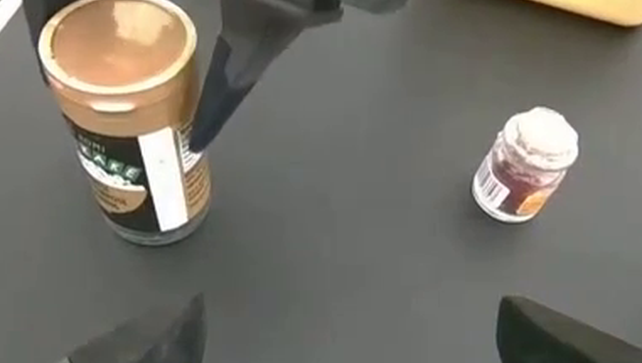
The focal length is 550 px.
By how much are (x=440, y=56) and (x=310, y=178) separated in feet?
0.485

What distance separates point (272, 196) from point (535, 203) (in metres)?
0.145

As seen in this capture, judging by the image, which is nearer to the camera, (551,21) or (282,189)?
(282,189)

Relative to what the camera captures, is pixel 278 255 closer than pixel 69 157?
Yes

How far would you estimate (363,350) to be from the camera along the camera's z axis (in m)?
0.259

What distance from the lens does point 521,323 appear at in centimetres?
9.6

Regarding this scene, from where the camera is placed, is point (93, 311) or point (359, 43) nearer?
point (93, 311)

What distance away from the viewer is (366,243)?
0.296 m

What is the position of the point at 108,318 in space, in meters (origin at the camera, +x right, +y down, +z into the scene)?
(-0.102, 0.065, 0.253)

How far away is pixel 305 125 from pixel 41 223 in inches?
6.32

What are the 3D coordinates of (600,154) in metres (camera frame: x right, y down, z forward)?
(0.180, -0.017, 0.357)

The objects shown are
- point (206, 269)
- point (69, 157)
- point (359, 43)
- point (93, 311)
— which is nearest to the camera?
point (93, 311)

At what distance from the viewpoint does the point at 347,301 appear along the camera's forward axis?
0.899 ft

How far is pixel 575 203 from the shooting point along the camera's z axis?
330mm

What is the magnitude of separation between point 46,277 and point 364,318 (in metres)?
0.159

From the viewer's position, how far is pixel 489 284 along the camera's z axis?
28.9 centimetres

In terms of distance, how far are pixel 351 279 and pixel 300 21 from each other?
14.6 cm

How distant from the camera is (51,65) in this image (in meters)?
0.194

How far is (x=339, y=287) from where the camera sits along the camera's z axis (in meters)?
0.278

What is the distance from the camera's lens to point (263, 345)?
25.5 cm

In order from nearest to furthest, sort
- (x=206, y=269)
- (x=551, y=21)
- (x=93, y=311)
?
(x=93, y=311)
(x=206, y=269)
(x=551, y=21)

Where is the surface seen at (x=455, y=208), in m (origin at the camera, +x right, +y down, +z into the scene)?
(0.078, 0.016, 0.317)

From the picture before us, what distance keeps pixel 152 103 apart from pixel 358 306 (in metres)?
0.141
